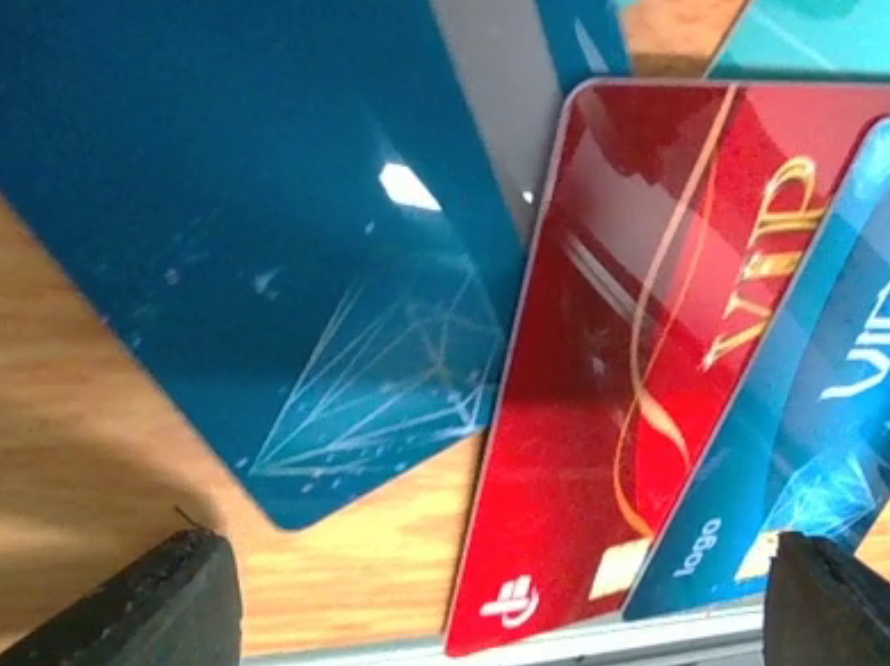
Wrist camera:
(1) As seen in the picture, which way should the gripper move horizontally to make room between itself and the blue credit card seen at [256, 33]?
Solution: right
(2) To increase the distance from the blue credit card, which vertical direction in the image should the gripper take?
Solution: down
